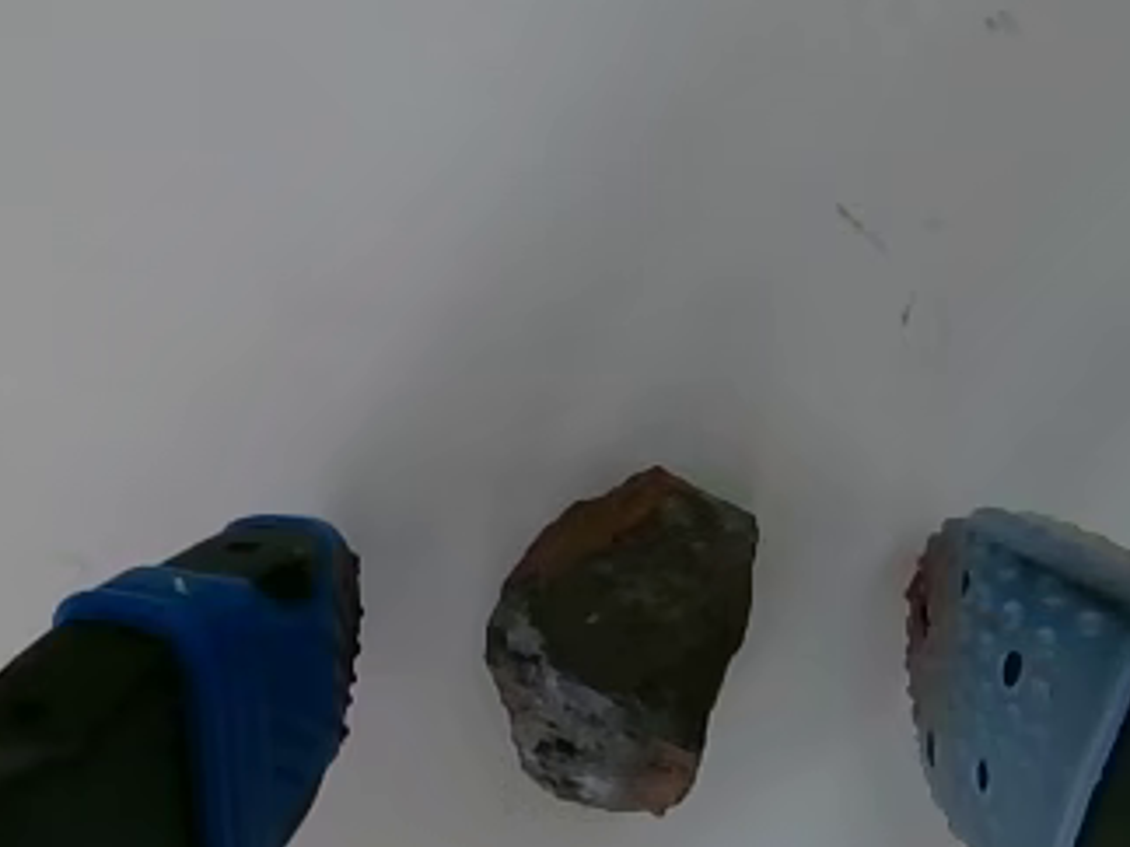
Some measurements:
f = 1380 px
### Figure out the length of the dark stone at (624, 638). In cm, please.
Approx. 2.8 cm

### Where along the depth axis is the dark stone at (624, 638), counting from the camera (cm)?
Approx. 10.6 cm

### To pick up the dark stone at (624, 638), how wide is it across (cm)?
Approx. 1.9 cm

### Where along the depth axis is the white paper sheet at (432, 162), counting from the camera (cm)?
Approx. 11.1 cm

